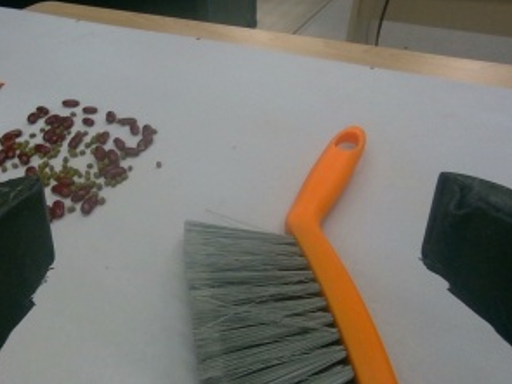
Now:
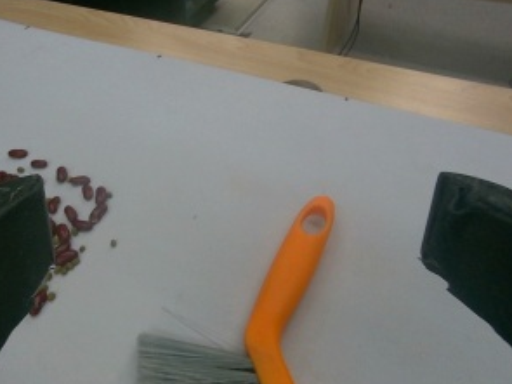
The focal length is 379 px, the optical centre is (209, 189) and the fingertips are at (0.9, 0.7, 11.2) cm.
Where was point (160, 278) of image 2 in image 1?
[203, 189]
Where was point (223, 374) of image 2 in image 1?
[266, 248]
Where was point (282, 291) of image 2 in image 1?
[320, 189]
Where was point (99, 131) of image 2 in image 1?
[144, 87]
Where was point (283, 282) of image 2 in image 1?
[321, 183]
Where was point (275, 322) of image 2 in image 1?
[315, 210]
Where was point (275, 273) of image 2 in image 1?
[312, 178]
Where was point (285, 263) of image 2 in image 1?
[322, 169]
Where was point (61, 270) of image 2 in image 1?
[111, 182]
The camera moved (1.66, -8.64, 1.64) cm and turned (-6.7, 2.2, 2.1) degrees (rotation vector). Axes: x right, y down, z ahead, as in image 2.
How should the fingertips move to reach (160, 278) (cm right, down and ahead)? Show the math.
In image 1: (203, 189)
Lens distortion: small
With the camera's turn undone = (203, 189) rotated by (6.7, -2.2, -2.1) degrees = (188, 145)
Shift in y = 145 - 278 = -133 px
Pixels from centre = 145 - 189 = -44 px
Depth = (focal length × move down - pixels from centre × move ahead) / shift = (379 × (-8.64) - (-44) × 1.64) / (-133) = (-3274.56 - (-72.16)) / (-133) = -3202.4 / (-133) = 24.1 cm
Right of the camera = (x - centre x) × depth / focal length = (160 - 209) × 24.1 / 379 = -3.1 cm
Down from the camera = (y - centre y) × depth / focal length = (278 - 189) × 24.1 / 379 = 5.7 cm
From the fingertips = (right, down, depth) - fingertips = (-3.1, 5.7, 24.1) - (0.9, 0.7, 11.2) = (-4.0, 5.0, 12.9) cm
If I closed now, would that point be between the fingertips? no
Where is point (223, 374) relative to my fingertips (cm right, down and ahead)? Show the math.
In image 1: (266, 248)
Lens distortion: small
With the camera's turn undone = (266, 248) rotated by (6.7, -2.2, -2.1) degrees = (252, 201)
Shift in y = 201 - 374 = -173 px
Pixels from centre = 201 - 189 = 12 px
Depth = (focal length × move down - pixels from centre × move ahead) / shift = (379 × (-8.64) - 12 × 1.64) / (-173) = (-3274.56 - 19.68) / (-173) = -3294.24 / (-173) = 19.0 cm
Right of the camera = (x - centre x) × depth / focal length = (223 - 209) × 19.0 / 379 = 0.7 cm
Down from the camera = (y - centre y) × depth / focal length = (374 - 189) × 19.0 / 379 = 9.3 cm
From the fingertips = (right, down, depth) - fingertips = (0.7, 9.3, 19.0) - (0.9, 0.7, 11.2) = (-0.2, 8.6, 7.8) cm
If I closed now, would that point be between the fingertips? no
